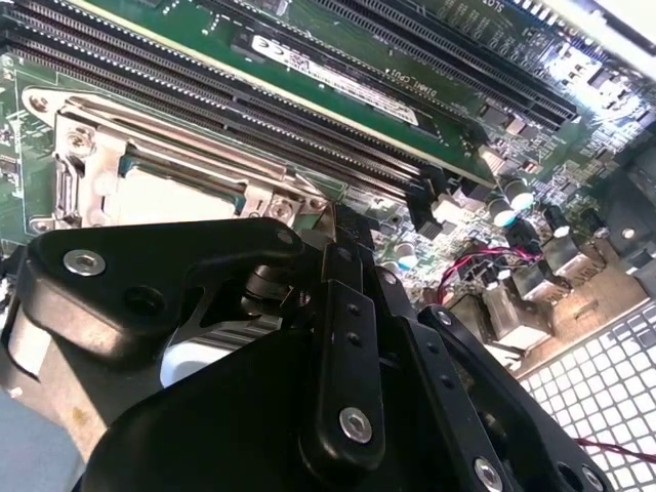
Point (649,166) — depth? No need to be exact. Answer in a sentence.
The distance from the camera to point (649,166) is 0.14 m.
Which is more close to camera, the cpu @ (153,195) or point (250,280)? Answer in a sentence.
For the cpu @ (153,195) versus point (250,280), closer to the camera is point (250,280).
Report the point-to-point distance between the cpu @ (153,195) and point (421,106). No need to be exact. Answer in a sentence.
As the crow flies, the cpu @ (153,195) to point (421,106) is 0.09 m.
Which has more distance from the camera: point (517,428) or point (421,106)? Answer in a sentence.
Out of point (421,106) and point (517,428), the one further from the camera is point (421,106).
